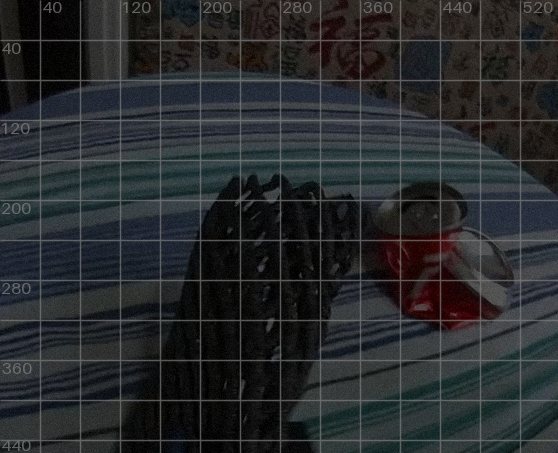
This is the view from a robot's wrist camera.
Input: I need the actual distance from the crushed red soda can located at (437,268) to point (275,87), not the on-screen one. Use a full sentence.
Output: Between the crushed red soda can located at (437,268) and point (275,87), the distance is 11.1 inches.
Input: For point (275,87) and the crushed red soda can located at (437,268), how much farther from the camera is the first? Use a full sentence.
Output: Relative to the crushed red soda can located at (437,268), point (275,87) is further back by 8.5 inches.
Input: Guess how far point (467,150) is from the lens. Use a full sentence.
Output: Point (467,150) has a depth from the camera of 16.7 inches.
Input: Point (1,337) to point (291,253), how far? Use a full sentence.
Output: The direct distance between point (1,337) and point (291,253) works out to 5.1 inches.
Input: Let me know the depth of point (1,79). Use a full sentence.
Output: Along the camera's viewing axis, point (1,79) is 20.3 inches out.
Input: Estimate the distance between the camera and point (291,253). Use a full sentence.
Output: Point (291,253) lies at roughly 5.0 inches from the camera.
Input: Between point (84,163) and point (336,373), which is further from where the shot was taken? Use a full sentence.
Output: Of point (336,373) and point (84,163), the one sitting further away is point (84,163).
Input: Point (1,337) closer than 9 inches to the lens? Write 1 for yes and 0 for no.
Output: 1
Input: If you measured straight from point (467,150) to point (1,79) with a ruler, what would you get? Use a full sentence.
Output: A straight line from point (467,150) to point (1,79) would be 23.4 inches long.
